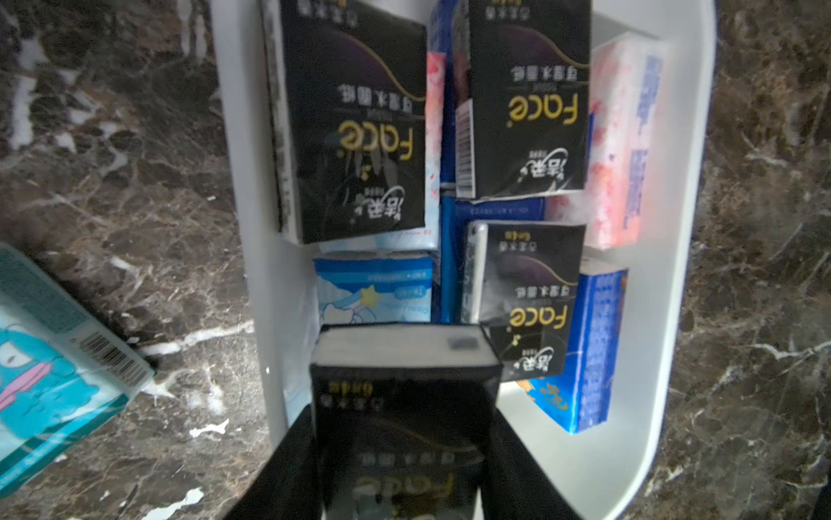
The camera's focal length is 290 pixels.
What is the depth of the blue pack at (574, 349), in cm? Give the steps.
Real size ≈ 7.2 cm
Opposite edges: (563, 428), (586, 274)
Size in pixels = √((586 − 563)² + (428 − 274)²) = 156 px
Depth = focal length × real size / size in pixels = 290 × 7.2 / 156 = 13.4 cm
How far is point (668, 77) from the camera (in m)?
0.113
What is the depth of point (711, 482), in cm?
27.4
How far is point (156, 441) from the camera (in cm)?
14.4
